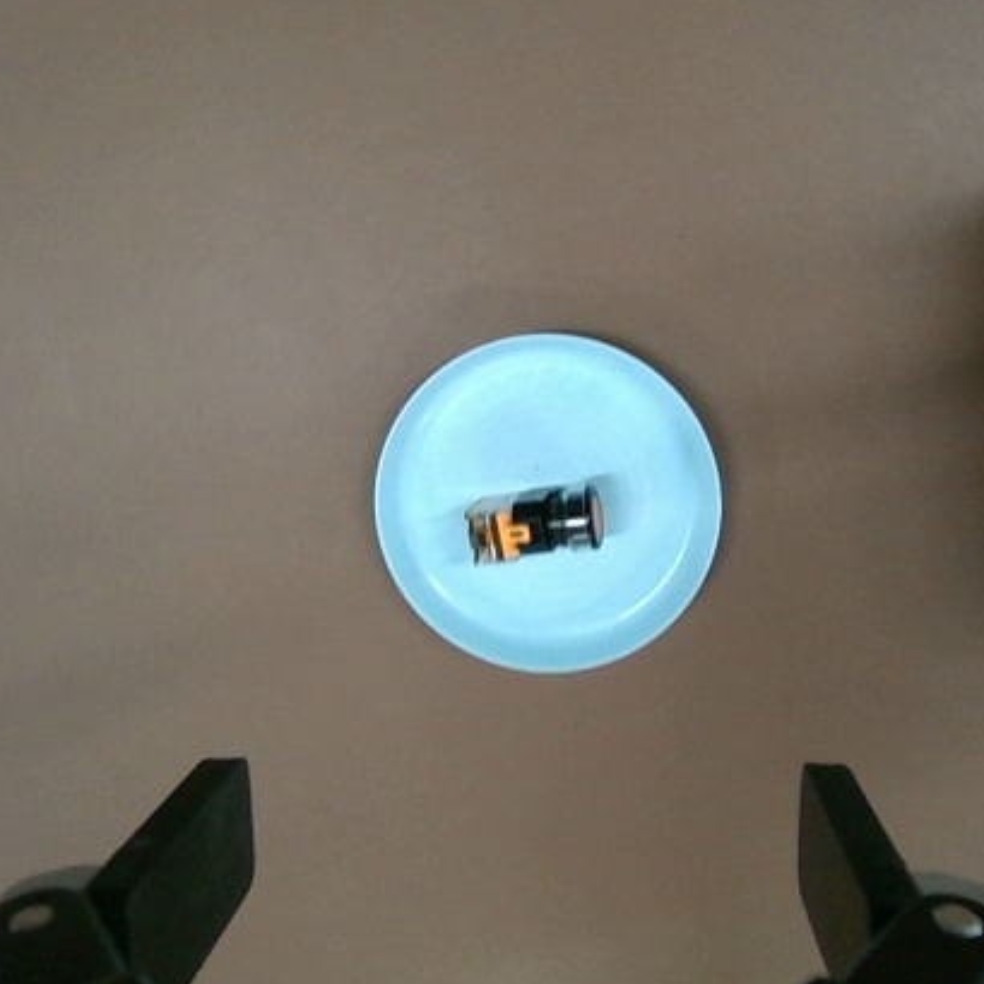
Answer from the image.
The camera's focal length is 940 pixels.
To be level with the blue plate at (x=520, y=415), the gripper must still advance 343 mm.
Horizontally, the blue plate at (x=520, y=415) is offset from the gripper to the left.
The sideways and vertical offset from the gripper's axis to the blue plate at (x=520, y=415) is 25 mm to the left and 58 mm up.
